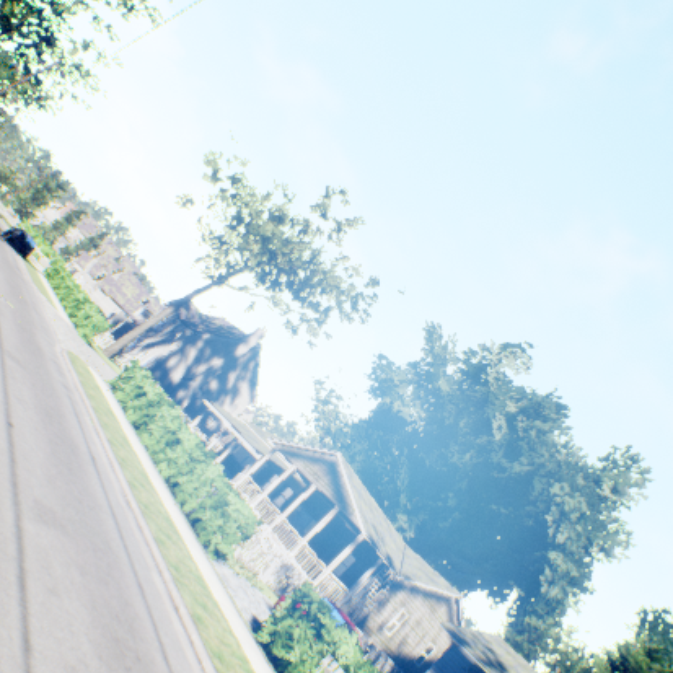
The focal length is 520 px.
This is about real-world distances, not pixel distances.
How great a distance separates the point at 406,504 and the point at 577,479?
20059 mm

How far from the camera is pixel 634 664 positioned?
1330 inches

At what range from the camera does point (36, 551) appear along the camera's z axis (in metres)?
7.04

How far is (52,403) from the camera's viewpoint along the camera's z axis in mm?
14478

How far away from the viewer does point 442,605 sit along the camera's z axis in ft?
101

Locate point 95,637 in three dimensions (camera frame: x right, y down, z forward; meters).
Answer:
(-2.96, 3.78, 6.48)

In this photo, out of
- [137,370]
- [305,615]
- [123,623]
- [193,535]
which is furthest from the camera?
[137,370]

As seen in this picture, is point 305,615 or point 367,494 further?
point 367,494

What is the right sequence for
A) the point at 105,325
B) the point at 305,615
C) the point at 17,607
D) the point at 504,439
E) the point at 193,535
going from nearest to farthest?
the point at 17,607
the point at 305,615
the point at 193,535
the point at 105,325
the point at 504,439

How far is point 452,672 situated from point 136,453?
19.8 metres

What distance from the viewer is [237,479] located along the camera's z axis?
3379 cm

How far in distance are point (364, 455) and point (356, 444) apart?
3.48 m

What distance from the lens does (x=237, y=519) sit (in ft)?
52.3

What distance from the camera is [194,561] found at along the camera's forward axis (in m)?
13.3

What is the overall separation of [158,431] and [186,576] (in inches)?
437

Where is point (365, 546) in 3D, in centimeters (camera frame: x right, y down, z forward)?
(189, 1287, 3063)

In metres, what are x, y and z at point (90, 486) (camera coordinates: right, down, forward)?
(-5.17, 3.26, 11.38)

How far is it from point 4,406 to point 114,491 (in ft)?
10.8

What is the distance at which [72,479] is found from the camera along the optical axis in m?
10.7

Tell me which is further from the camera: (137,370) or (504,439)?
(504,439)

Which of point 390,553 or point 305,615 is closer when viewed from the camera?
point 305,615

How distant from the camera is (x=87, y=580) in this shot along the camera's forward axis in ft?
24.9

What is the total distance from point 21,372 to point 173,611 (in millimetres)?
8083
